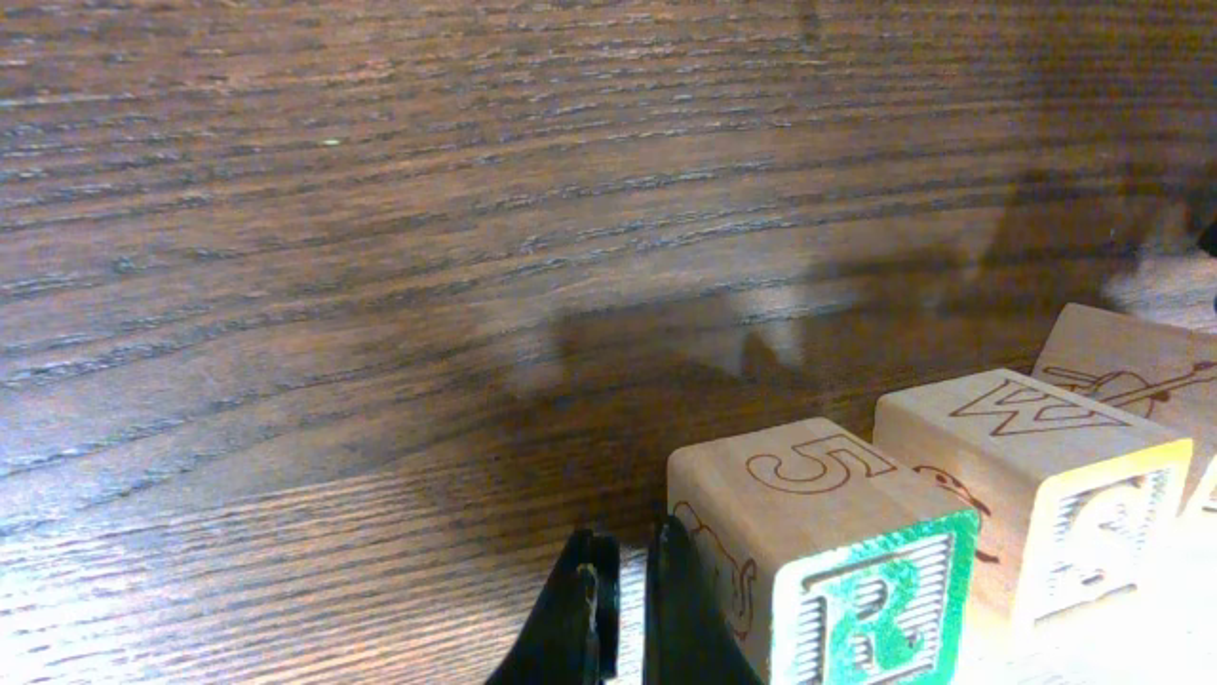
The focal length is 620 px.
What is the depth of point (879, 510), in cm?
7.8
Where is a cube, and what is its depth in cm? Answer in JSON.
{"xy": [1134, 362], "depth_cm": 10.4}
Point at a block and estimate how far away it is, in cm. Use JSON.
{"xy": [833, 541], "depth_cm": 7.3}
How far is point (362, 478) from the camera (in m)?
0.084
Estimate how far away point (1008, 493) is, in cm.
8.5
